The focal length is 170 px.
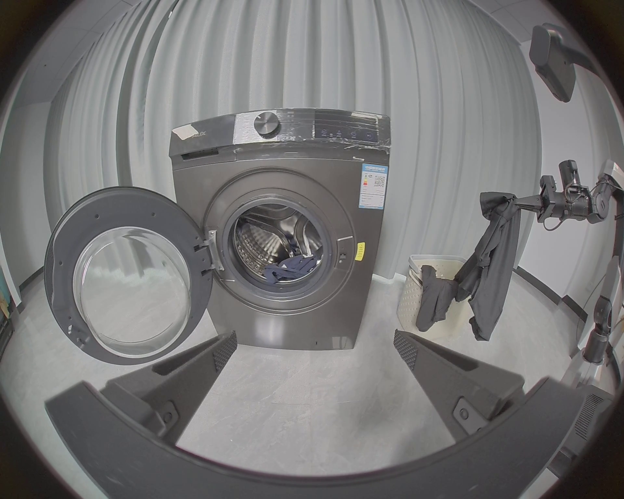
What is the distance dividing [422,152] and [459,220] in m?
0.566

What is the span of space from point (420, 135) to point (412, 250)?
2.489 feet

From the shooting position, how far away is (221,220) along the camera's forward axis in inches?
17.50

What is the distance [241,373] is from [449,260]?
1148 mm

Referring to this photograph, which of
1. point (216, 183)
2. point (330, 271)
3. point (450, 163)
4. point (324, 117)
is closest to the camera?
point (324, 117)

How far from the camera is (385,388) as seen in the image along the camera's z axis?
19.63 inches

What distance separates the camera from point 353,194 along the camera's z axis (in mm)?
405

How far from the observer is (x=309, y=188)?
0.408 metres

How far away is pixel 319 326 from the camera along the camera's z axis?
0.589m

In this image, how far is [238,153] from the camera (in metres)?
0.361

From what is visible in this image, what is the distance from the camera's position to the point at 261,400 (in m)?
0.459

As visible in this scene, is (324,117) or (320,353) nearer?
(324,117)

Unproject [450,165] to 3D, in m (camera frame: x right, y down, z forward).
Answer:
(0.911, -0.550, 0.837)

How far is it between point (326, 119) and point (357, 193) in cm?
19.4

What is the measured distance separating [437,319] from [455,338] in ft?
1.203

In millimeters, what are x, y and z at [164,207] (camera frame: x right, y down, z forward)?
(-345, -98, 313)

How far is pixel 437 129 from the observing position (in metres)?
0.734

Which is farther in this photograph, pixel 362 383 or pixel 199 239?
pixel 362 383

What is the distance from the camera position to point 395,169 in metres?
0.896

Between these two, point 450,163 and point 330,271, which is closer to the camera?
point 330,271

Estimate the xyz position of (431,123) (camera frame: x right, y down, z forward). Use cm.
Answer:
(72.3, -75.8, 73.3)

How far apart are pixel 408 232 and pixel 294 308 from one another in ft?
3.104

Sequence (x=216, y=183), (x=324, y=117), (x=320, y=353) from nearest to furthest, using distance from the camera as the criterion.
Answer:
(x=324, y=117) < (x=216, y=183) < (x=320, y=353)
